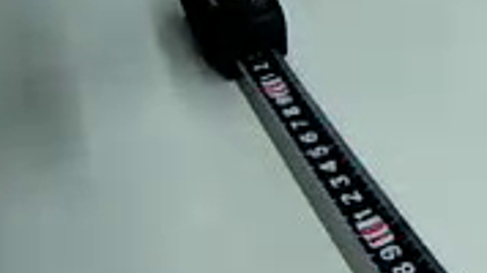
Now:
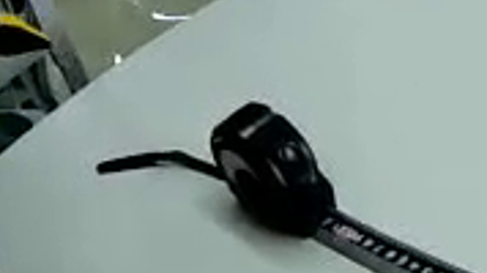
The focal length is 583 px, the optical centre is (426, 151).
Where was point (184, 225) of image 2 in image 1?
[124, 25]
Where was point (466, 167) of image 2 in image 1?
[484, 52]
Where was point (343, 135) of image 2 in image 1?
out of view
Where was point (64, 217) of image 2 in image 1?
out of view
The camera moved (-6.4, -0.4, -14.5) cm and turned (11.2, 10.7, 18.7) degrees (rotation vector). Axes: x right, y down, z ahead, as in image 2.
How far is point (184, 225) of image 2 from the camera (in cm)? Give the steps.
In image 1: (124, 25)
Lens distortion: too large to triangulate
Depth ~ 43.7 cm
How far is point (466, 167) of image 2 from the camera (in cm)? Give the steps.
In image 1: (484, 52)
Lens distortion: small
Without the rotation = (484, 52) rotated by (-11.2, -10.7, -18.7) degrees = (360, 170)
Parallax in x = 360 - 466 = -106 px
Pixels from centre = 360 - 426 = -66 px
Depth = (focal length * move right - pixels from centre * move ahead) / parallax = (583 * (-6.4) - (-66) * (-14.5)) / (-106) = (-3731.2 - 957) / (-106) = -4688.2 / (-106) = 44.2 cm
